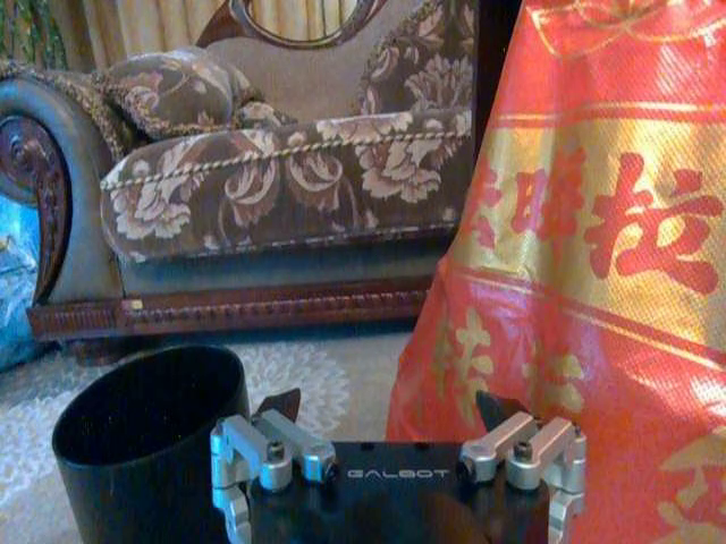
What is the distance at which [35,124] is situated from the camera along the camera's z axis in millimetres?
904

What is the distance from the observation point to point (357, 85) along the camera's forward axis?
1.652 m

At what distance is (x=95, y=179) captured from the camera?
3.113 ft

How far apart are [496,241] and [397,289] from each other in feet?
2.712

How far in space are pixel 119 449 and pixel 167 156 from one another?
55.7 centimetres

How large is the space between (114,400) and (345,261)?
59.4 centimetres

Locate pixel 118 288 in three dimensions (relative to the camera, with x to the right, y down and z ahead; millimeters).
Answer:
(-697, 22, 1019)

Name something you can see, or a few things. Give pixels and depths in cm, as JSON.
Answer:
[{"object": "trash bin", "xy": [148, 424], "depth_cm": 57.2}]

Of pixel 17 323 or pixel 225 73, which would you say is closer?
pixel 17 323

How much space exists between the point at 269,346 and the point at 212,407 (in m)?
0.521

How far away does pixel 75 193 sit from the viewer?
947mm

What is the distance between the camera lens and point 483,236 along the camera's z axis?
0.669 ft

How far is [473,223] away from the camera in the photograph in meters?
0.211

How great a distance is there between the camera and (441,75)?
1413 millimetres

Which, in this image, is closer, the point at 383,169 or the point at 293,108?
the point at 383,169

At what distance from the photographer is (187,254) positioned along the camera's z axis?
0.914 m

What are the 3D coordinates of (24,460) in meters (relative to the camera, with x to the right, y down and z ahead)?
(-0.758, 0.303, 0.803)

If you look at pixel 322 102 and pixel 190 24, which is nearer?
pixel 322 102
